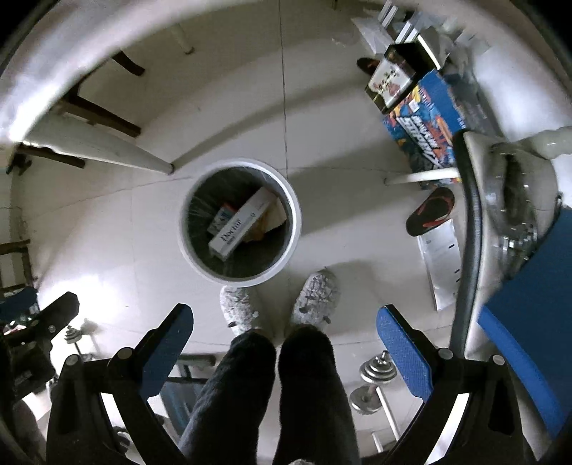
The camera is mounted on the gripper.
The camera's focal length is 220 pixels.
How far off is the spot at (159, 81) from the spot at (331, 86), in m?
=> 0.722
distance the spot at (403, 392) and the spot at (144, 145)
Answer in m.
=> 1.549
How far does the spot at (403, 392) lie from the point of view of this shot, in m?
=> 0.745
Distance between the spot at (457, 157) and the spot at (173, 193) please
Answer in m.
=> 0.798
